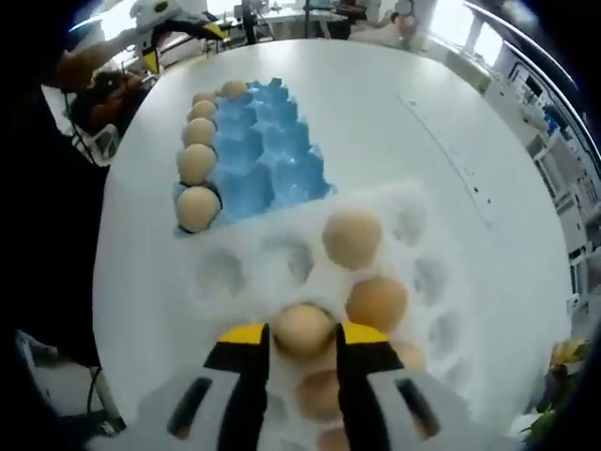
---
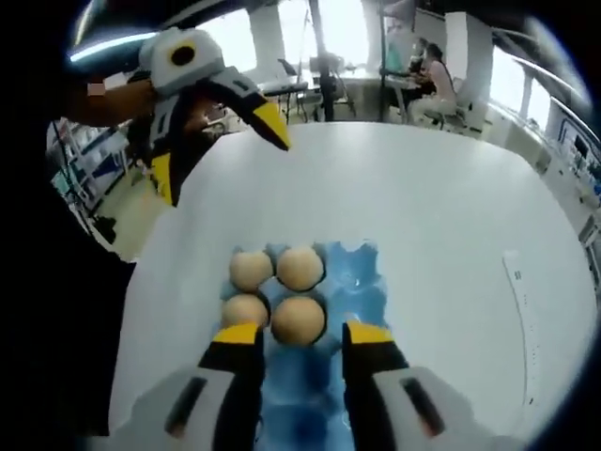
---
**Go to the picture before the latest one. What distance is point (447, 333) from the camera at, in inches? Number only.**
4.8

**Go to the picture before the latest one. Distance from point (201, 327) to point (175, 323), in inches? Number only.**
1.4

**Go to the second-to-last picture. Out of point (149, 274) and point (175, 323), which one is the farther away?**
point (149, 274)

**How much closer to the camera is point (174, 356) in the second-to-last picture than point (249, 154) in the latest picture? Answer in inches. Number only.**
5.3

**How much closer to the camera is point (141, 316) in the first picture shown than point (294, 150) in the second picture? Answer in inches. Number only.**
4.0

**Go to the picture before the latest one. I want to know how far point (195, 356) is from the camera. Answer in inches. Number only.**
5.3

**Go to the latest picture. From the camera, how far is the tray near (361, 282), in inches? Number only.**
5.4

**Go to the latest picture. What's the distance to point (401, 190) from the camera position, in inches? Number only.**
8.7

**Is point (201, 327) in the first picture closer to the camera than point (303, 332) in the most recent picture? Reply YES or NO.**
NO

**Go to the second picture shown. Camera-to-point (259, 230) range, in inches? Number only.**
8.0

